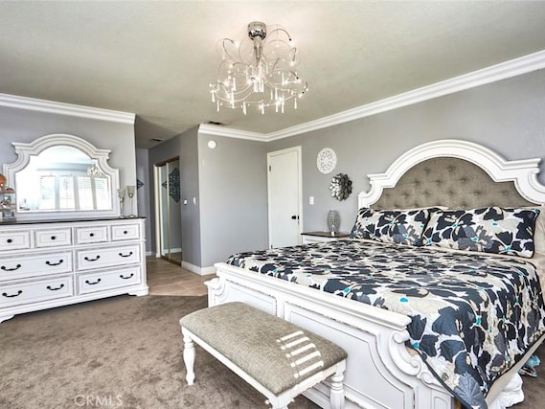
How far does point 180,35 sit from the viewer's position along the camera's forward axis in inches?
84.6

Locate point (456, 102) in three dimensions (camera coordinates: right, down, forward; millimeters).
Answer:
(1851, -1031, 3024)

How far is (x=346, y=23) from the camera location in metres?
2.02

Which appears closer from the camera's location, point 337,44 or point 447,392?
point 447,392

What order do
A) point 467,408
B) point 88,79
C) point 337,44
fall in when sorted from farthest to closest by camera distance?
1. point 88,79
2. point 337,44
3. point 467,408

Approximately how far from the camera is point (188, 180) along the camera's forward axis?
5.00 meters

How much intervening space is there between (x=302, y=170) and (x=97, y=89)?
2.86 metres

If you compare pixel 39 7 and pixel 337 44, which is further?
pixel 337 44

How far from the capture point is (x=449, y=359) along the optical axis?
1.18 m

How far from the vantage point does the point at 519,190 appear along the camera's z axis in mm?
2569

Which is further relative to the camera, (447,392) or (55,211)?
(55,211)

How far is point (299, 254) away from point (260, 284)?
548 mm

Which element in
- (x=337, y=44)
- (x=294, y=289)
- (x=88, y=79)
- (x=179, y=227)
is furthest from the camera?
(x=179, y=227)

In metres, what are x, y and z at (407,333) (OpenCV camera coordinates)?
(0.57, 0.55, 1.28)

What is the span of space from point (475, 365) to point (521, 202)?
6.56 ft

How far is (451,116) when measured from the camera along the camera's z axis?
10.0 feet

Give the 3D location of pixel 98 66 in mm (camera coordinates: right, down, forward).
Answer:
(-1494, -1184, 2615)

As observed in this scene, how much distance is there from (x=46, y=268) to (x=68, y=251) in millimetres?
252

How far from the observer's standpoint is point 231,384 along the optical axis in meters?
1.89

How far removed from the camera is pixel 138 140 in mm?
5611

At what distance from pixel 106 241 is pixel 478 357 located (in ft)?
11.8

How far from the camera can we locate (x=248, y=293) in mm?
2178

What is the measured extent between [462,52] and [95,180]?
4.12 m
